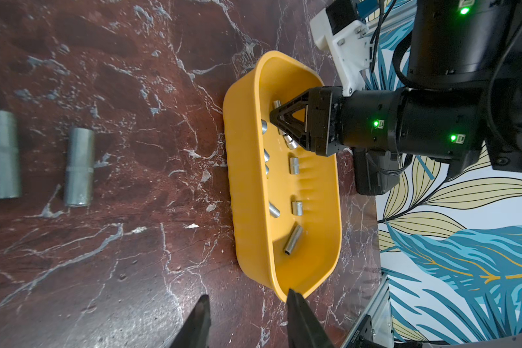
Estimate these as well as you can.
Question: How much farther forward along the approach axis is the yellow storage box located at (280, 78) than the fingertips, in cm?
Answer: 22.8

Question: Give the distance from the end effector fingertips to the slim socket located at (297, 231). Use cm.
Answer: 24.6

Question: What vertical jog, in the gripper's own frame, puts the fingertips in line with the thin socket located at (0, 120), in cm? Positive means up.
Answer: +6.0

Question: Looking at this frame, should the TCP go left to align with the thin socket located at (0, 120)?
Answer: Yes.

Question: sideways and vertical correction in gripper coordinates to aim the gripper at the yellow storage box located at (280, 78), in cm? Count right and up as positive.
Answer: +3.7, +6.9

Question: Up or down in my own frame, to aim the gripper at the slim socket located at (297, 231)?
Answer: down

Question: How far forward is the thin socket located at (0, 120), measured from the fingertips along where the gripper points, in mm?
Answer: 61

